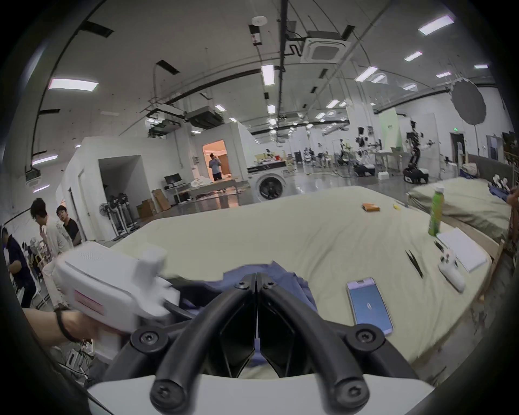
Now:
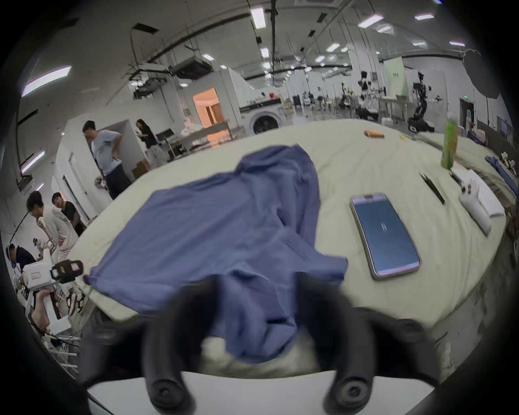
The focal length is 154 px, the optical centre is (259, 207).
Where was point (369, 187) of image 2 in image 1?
[362, 270]
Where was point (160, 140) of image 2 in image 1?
[168, 183]
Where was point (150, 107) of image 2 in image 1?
[162, 148]
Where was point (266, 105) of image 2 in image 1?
[273, 167]
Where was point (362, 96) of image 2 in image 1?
[360, 153]
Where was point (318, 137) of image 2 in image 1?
[322, 214]
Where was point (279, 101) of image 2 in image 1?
[284, 164]
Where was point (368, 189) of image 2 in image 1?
[361, 273]
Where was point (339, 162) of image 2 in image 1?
[340, 245]
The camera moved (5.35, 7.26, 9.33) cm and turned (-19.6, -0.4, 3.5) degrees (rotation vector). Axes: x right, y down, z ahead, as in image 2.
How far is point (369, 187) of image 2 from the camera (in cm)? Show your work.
Same point in image 1: (362, 270)
Lens distortion: too large to triangulate
Depth ≈ 26.0 cm
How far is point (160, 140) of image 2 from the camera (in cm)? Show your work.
Same point in image 1: (168, 183)
Lens distortion: too large to triangulate
Depth ≈ 479.8 cm
